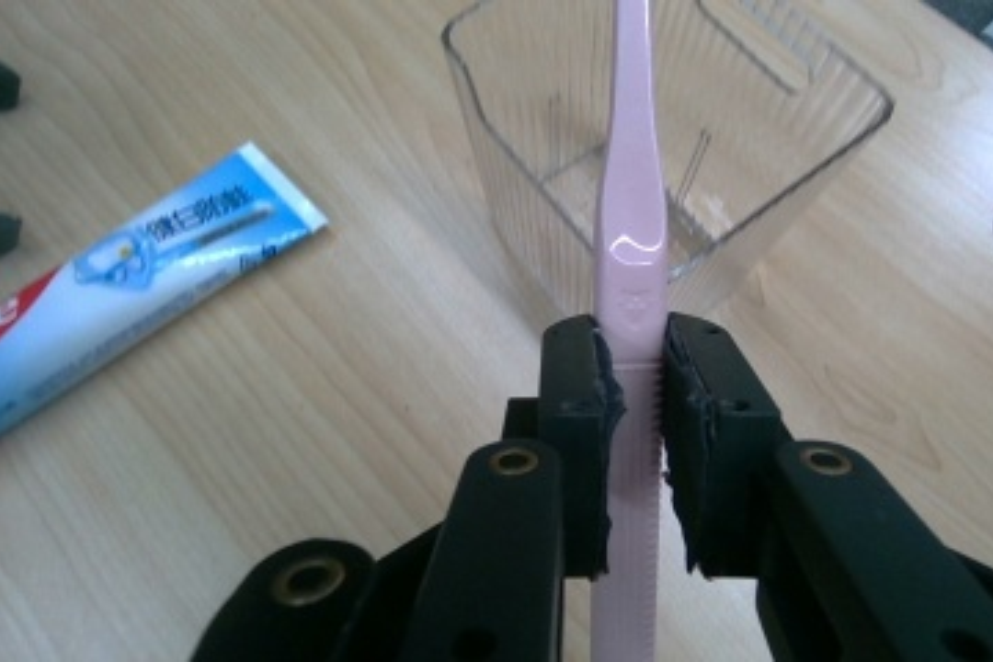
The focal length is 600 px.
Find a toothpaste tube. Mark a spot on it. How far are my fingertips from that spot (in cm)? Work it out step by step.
Where the fingertips would meet: at (625, 365), depth ≈ 11.2 cm
Toothpaste tube: at (235, 216), depth ≈ 26.2 cm
Forward = object depth − fingertip depth = 26.2 − 11.2 = 15.0 cm
Right of the fingertips ≈ -15.9 cm
Down from the fingertips ≈ -5.7 cm
Distance = √(forward² + right² + down²) = √(15.0² + (-15.9)² + (-5.7)²) = 22.6 cm
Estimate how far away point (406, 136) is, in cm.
29.8
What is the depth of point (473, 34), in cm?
19.2
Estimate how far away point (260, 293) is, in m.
0.265
